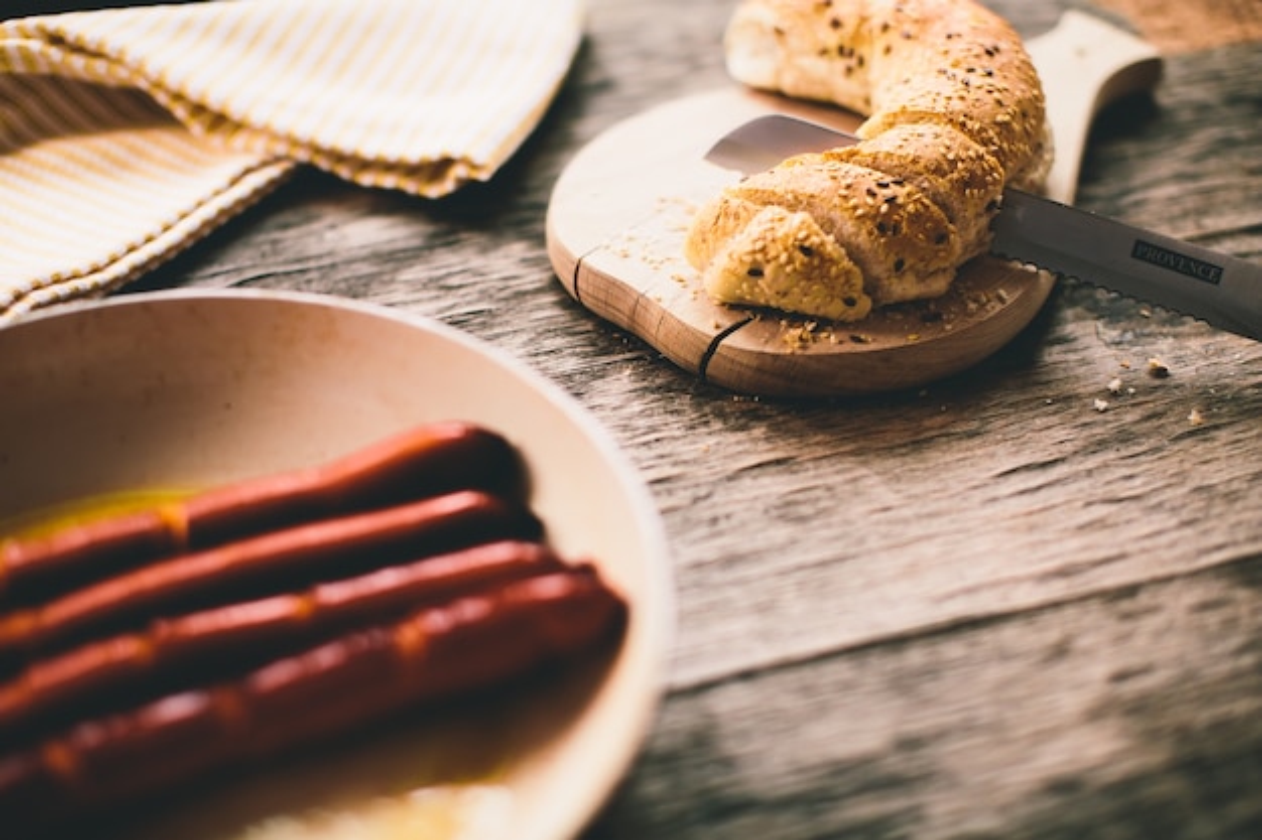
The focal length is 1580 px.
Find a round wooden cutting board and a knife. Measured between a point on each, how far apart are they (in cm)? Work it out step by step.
Round wooden cutting board: pixel (795, 351), depth ~ 53.1 cm
Knife: pixel (1057, 236), depth ~ 54.6 cm
Difference in the image plane ~ 10.0 cm
Depth difference = 54.6 - 53.1 = 1.5 cm
Distance = sqrt(difference in the image plane**2 + depth difference**2) = sqrt(10.0**2 + 1.5**2) = 10.1 cm
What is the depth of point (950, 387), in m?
0.548
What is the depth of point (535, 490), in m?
0.461
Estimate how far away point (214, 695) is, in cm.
40.0
